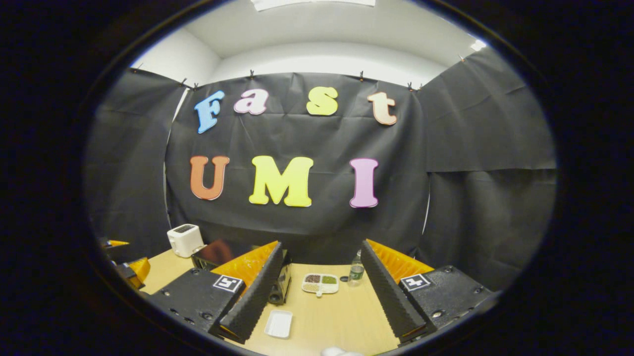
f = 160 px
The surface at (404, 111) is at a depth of 851 mm.
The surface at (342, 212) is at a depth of 831 mm.
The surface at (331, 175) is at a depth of 846 mm.
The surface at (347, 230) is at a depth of 827 mm.
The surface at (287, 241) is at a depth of 814 mm.
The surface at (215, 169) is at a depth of 790 mm.
